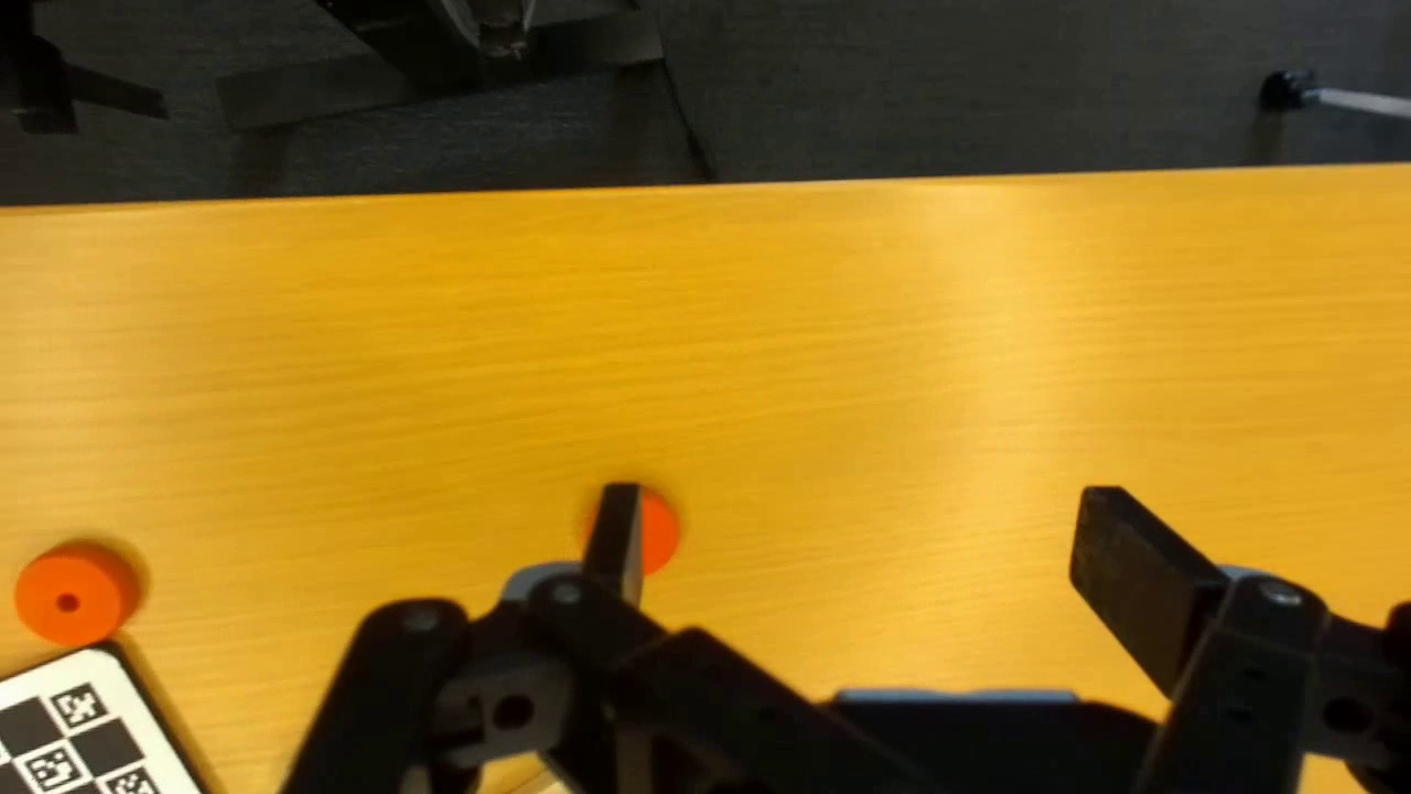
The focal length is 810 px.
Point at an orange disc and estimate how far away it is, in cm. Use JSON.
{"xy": [75, 588], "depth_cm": 29.2}
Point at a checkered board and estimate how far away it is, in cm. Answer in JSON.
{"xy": [85, 746], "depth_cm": 30.7}
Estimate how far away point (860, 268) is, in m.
0.317
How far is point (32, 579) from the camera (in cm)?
28.9
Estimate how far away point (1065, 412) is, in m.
0.344
